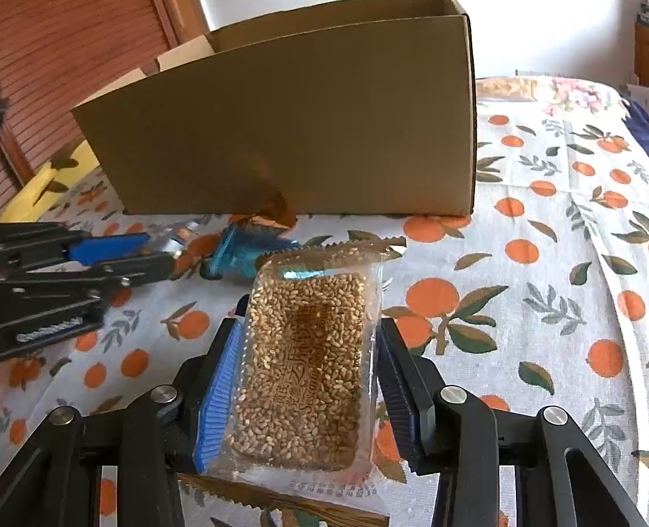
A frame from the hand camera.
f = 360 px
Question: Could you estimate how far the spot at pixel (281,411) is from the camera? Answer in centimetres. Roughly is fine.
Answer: 10

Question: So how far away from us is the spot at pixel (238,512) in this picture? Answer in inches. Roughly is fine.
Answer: 5

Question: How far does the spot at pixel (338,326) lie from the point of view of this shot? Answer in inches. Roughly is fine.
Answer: 4

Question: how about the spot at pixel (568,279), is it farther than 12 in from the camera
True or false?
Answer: False

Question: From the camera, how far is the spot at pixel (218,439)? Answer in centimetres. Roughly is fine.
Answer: 8

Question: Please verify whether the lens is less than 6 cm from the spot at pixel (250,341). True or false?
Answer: False

